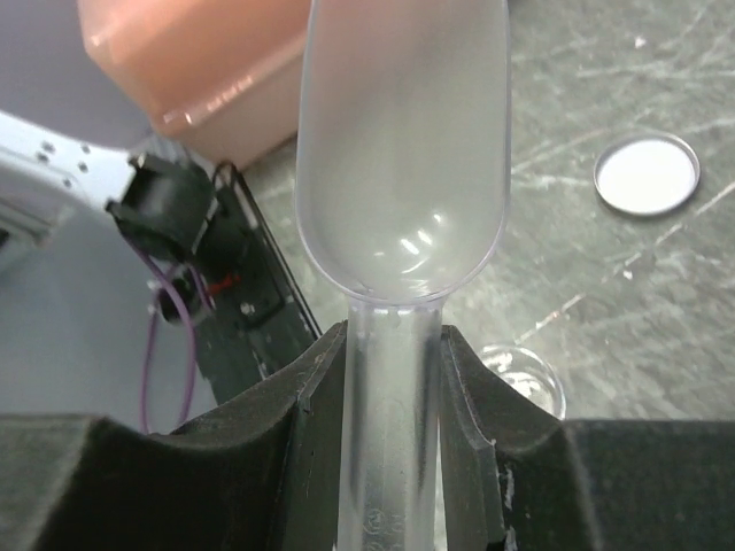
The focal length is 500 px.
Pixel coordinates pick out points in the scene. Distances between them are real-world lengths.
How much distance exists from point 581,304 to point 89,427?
0.417 meters

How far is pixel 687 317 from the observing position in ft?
1.194

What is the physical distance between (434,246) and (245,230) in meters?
0.468

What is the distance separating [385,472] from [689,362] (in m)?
0.330

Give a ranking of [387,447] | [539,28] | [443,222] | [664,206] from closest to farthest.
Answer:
[387,447] < [443,222] < [664,206] < [539,28]

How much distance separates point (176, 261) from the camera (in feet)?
1.617

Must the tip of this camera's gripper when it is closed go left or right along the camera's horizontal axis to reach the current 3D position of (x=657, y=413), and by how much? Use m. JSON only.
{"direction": "right", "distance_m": 0.205}

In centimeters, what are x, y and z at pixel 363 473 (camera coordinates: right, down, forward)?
(-0.1, 4.8, 12.2)

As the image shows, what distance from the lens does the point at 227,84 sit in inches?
20.73

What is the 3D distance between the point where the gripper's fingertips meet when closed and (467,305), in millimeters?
307

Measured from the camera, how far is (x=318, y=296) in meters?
0.518

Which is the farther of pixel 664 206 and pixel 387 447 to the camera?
pixel 664 206

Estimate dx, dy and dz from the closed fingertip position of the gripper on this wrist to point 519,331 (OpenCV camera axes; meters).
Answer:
(0.122, 0.030, 0.266)

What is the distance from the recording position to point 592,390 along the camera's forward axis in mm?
372

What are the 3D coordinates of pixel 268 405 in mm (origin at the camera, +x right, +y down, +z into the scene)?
(-17, 22, 86)

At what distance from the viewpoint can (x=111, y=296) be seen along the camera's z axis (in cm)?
64.5

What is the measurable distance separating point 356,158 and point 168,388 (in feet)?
1.553

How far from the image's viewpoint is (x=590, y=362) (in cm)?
38.2

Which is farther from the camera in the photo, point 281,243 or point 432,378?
point 281,243

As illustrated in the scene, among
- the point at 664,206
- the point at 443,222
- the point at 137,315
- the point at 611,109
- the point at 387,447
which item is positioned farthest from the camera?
the point at 137,315

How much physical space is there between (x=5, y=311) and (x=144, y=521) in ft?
2.745

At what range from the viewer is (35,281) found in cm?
72.7

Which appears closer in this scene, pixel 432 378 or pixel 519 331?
pixel 432 378

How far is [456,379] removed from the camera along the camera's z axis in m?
0.097

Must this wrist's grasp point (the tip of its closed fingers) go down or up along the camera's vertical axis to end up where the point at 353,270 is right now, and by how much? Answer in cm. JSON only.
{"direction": "up", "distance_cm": 1.9}

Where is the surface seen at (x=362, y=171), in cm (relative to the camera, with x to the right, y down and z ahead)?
(-0.1, -3.1, 14.8)

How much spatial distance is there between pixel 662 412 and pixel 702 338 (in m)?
0.066
